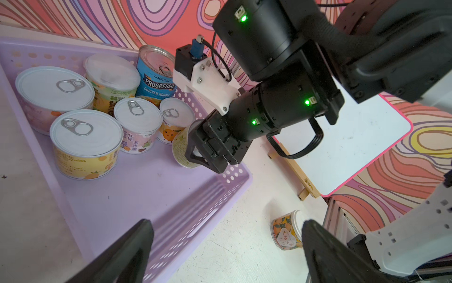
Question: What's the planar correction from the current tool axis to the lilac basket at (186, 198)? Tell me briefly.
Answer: It's 7.7 cm to the left and 14.2 cm down.

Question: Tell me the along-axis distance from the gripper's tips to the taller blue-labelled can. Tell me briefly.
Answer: I'd say 24.8 cm.

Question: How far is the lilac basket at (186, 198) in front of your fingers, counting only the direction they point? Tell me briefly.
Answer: About 15.6 cm.

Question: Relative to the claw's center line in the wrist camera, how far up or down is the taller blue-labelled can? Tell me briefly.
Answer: Go 3.1 cm up.

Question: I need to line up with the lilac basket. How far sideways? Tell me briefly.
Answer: Looks like 7.7 cm to the left.

